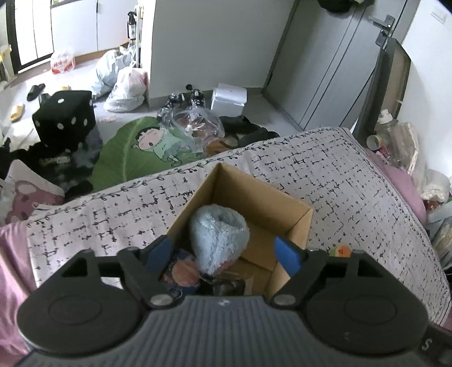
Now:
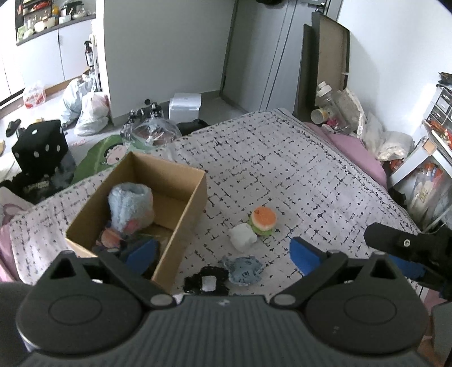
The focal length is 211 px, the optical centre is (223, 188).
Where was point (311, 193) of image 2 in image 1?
[375, 231]
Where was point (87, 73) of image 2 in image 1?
[125, 46]
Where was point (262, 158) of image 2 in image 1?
[336, 186]
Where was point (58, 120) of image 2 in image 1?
[89, 92]
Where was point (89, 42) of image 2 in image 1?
[133, 14]
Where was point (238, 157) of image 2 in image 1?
[315, 181]
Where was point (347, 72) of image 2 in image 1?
[402, 101]
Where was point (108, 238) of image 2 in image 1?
[181, 273]
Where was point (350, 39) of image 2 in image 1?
[410, 68]
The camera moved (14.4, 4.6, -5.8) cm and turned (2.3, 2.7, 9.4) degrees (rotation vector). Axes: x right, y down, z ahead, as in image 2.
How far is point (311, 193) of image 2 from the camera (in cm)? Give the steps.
Same point in image 1: (375, 231)
Lens distortion: too large to triangulate
Depth ≈ 46.4 cm
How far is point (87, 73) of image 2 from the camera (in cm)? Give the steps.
Same point in image 1: (125, 46)
Lens distortion: too large to triangulate
Depth ≈ 123.3 cm
